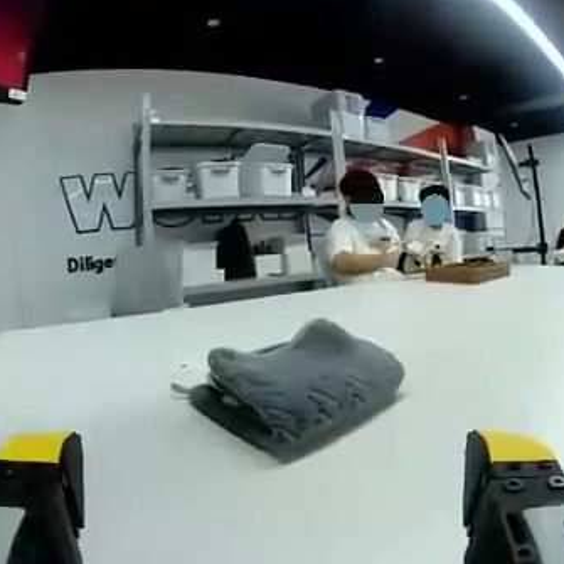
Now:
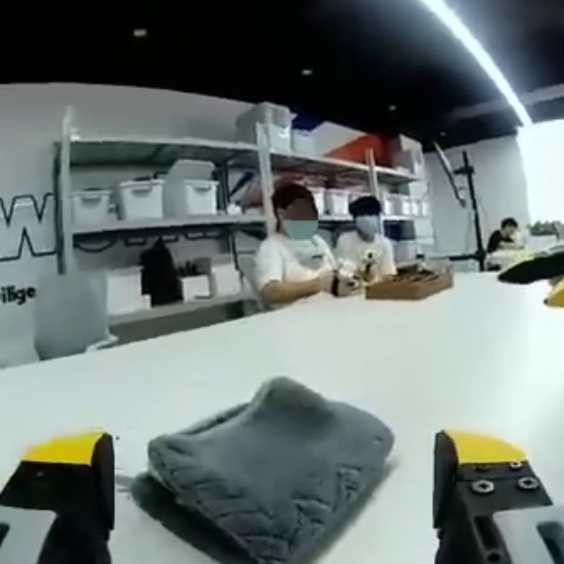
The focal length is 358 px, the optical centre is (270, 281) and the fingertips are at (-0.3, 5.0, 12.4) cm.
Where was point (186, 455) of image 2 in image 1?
[235, 360]
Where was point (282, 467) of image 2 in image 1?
[304, 372]
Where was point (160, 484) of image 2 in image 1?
[214, 388]
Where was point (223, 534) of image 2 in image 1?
[251, 412]
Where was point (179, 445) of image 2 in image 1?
[231, 354]
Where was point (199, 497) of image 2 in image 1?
[238, 383]
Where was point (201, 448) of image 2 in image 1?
[247, 359]
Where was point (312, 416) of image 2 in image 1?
[338, 347]
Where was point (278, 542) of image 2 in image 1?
[289, 417]
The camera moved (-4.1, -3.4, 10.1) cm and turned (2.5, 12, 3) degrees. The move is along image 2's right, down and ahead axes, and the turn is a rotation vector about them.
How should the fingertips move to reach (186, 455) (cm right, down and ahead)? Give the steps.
Match in image 1: (235, 360)
Lens distortion: too large to triangulate
Estimated depth: about 25.3 cm
Right of the camera: about -6.7 cm
Down from the camera: about 13.7 cm
Offset = (right, down, depth) - fingertips = (-6.7, 13.7, 25.3) - (-0.3, 5.0, 12.4) = (-6.4, 8.7, 12.9) cm
Between the fingers? no
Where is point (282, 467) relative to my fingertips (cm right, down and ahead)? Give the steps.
Match in image 1: (304, 372)
Lens distortion: too large to triangulate
Estimated depth: about 24.1 cm
Right of the camera: about 0.8 cm
Down from the camera: about 13.8 cm
Offset = (right, down, depth) - fingertips = (0.8, 13.8, 24.1) - (-0.3, 5.0, 12.4) = (1.1, 8.8, 11.7) cm
Between the fingers? no
